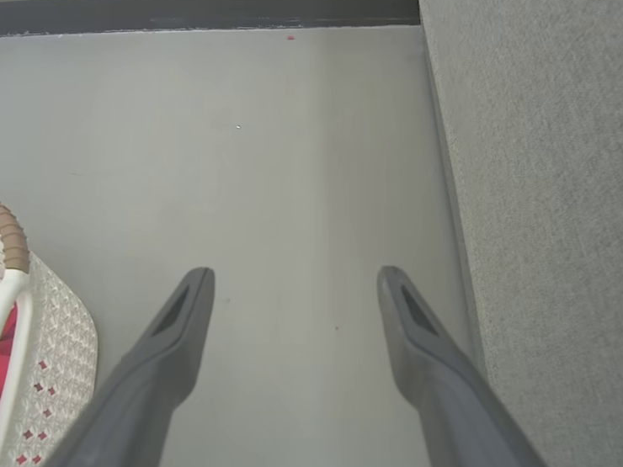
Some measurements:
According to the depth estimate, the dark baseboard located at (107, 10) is 50 centimetres from the camera.
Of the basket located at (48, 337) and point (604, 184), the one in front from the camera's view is point (604, 184).
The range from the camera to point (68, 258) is 38 centimetres.
